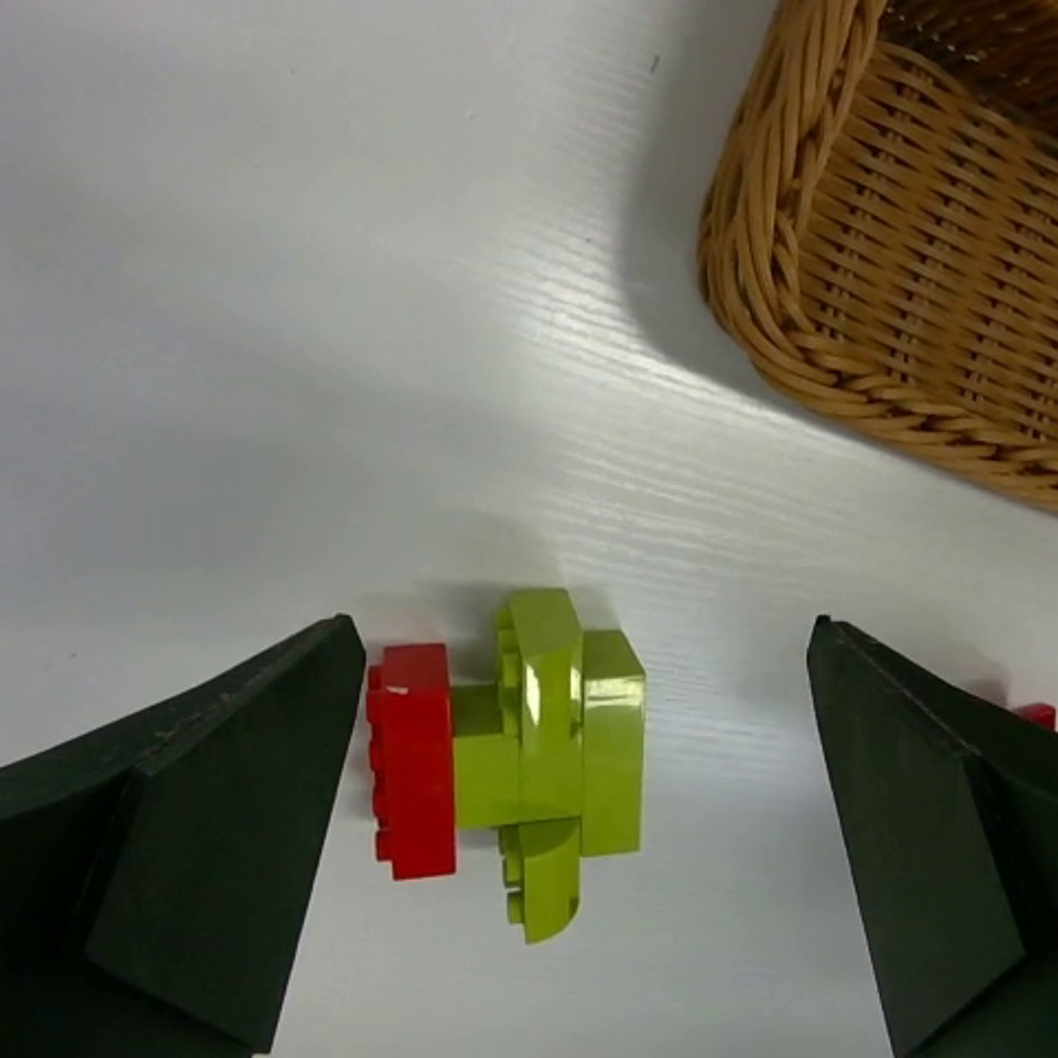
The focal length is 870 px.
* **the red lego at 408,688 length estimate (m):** 0.069
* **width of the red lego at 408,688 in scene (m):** 0.024
